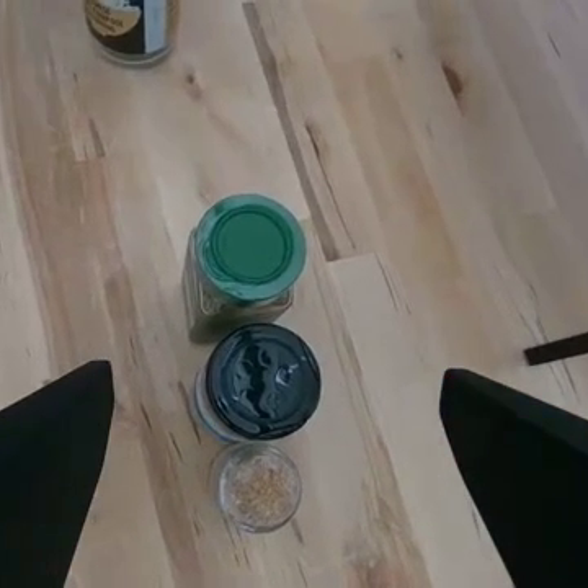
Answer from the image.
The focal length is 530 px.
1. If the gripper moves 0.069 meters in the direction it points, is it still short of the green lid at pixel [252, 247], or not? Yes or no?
yes
